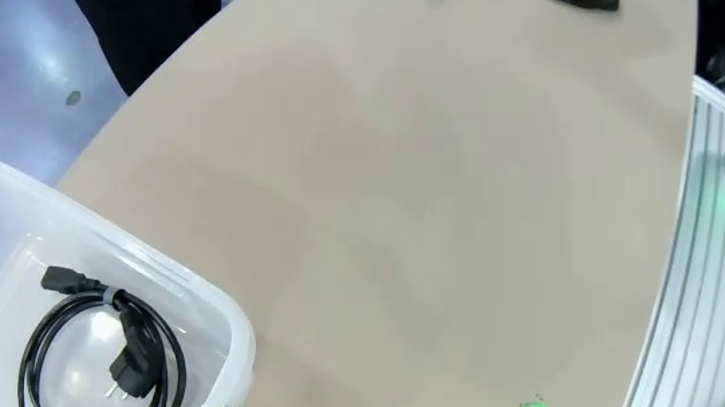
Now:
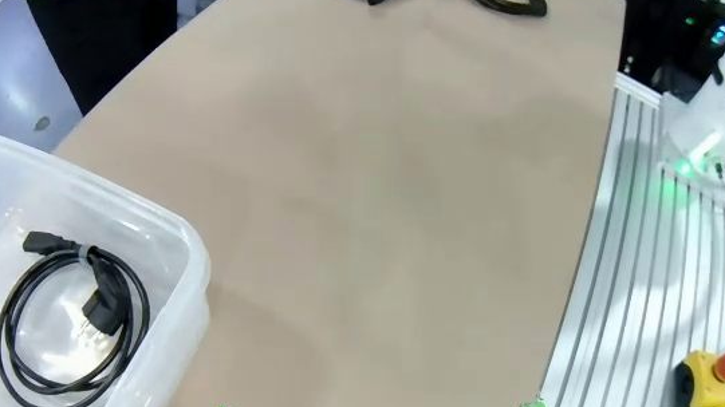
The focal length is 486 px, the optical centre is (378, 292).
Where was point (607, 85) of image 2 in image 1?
[683, 91]
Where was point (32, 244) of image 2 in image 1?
[52, 282]
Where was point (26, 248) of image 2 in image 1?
[45, 286]
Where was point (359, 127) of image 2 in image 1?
[420, 144]
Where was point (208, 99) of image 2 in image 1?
[246, 105]
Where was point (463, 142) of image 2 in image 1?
[535, 164]
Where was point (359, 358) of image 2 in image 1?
out of view
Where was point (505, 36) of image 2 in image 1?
[577, 34]
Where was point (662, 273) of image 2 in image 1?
out of view
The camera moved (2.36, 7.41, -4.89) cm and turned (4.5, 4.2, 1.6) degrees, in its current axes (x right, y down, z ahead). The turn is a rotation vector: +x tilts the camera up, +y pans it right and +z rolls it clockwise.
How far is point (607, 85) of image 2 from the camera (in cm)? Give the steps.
Match in image 1: (683, 91)
Lens distortion: too large to triangulate
Estimated depth ≈ 61.1 cm
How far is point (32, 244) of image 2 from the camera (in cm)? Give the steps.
Match in image 1: (52, 282)
Lens distortion: too large to triangulate
Estimated depth ≈ 38.7 cm
